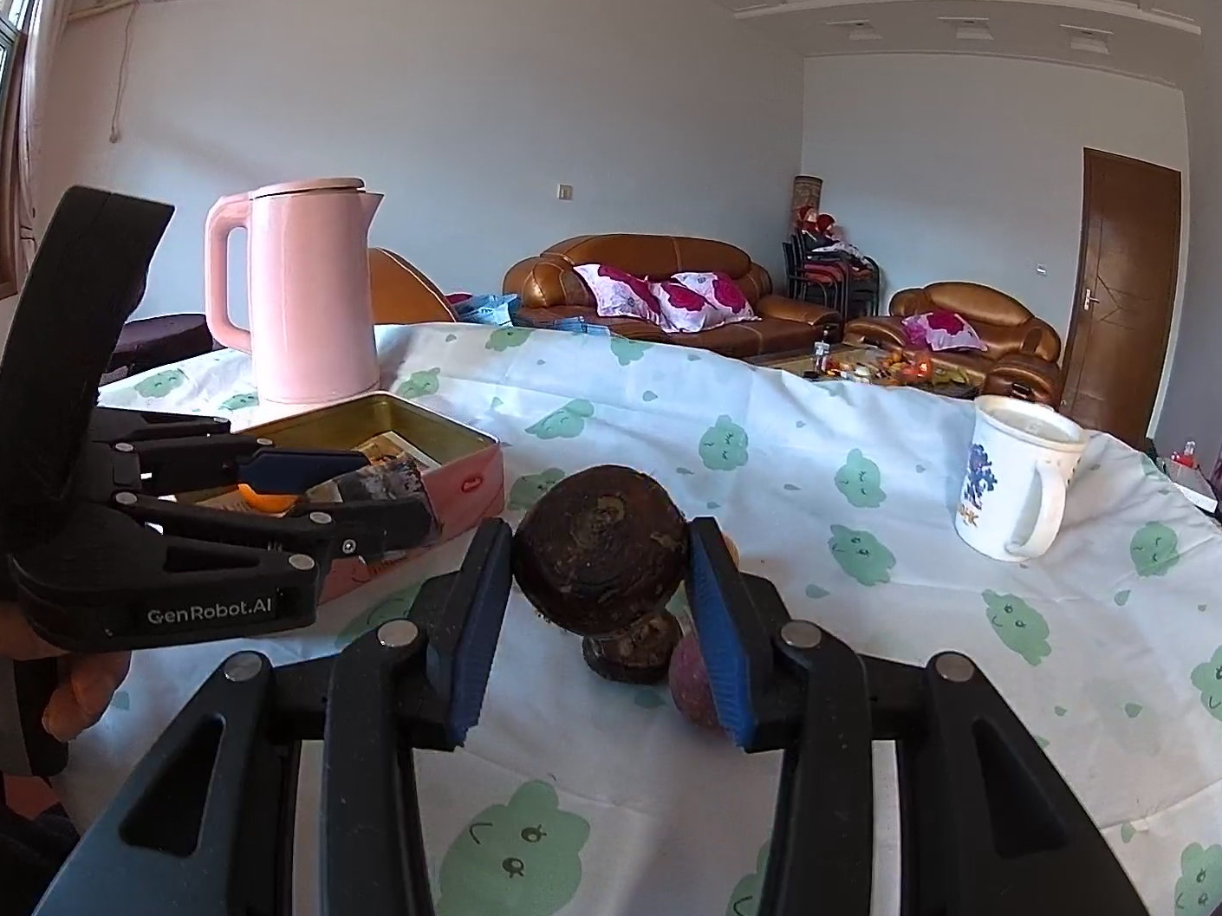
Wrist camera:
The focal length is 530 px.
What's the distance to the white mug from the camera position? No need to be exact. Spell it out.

Twenty-six centimetres

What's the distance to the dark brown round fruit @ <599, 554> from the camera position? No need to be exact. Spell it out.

Eleven centimetres

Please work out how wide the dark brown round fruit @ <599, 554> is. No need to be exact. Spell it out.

Four centimetres

